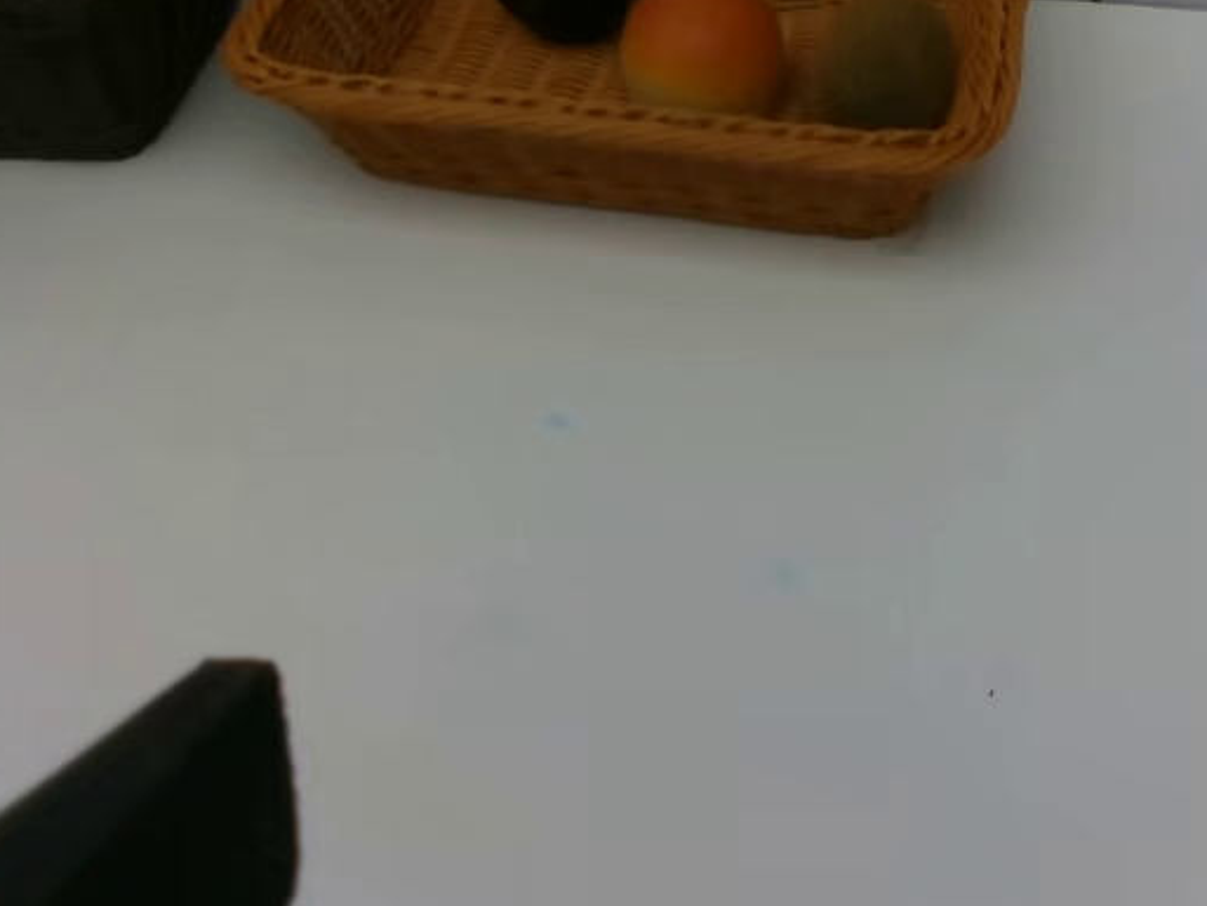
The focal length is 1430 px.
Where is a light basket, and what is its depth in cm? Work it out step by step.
Position in the image: (645, 163)
Edge pixels: (245, 0), (1021, 66)
Apparent size = sqrt((1021 - 245)**2 + (66 - 0)**2) = 779 px
Physical size ~ 29.8 cm
Depth = focal length * physical size / apparent size = 1430 * 29.8 / 779 = 54.7 cm
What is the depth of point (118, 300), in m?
0.54
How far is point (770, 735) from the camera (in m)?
0.41
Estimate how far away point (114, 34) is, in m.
0.55
